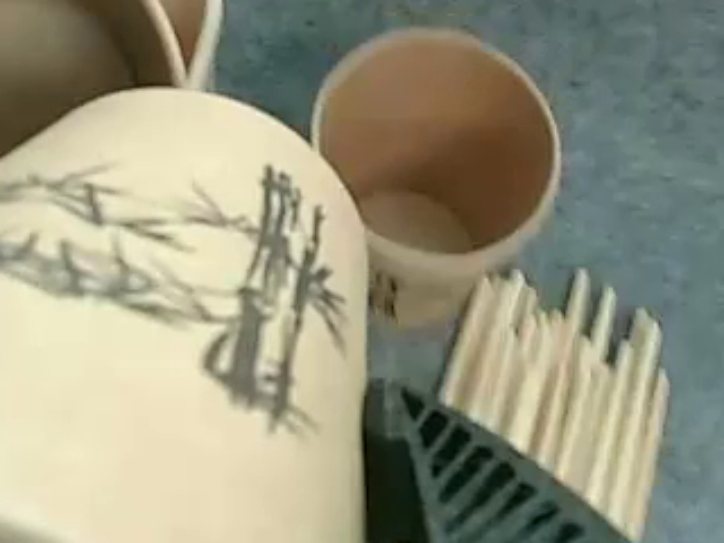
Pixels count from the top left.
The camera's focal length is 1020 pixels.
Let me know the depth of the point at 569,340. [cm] 36.4 centimeters
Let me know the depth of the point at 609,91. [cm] 40.6 centimeters
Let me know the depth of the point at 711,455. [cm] 35.6 centimeters
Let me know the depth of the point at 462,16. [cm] 41.3 centimeters
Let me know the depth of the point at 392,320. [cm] 35.6 centimeters
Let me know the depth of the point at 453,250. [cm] 37.0 centimeters
